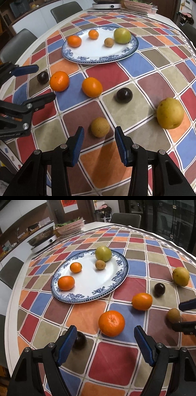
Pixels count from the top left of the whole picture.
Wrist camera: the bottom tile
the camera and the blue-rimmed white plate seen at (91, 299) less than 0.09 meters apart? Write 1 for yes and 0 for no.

0

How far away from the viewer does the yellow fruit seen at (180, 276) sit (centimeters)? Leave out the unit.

13.9

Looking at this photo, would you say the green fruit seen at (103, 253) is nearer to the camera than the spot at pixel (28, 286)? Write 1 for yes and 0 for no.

1

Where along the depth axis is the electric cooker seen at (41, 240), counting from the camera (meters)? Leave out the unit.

0.525

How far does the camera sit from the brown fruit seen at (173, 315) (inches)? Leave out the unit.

4.5

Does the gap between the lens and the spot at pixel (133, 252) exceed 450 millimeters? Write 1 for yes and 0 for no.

0

